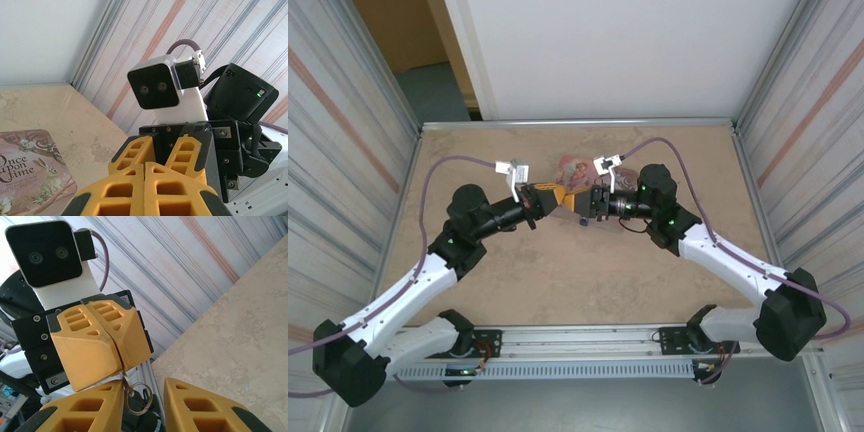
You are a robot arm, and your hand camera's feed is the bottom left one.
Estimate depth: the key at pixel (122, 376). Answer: 8.8 cm
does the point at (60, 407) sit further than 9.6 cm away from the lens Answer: no
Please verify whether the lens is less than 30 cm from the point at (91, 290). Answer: yes
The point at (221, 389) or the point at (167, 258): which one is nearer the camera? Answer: the point at (221, 389)
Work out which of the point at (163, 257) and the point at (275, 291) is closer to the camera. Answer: the point at (275, 291)
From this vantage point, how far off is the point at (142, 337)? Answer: 10.3 cm
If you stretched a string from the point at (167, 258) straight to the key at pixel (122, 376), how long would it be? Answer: 61.9 cm
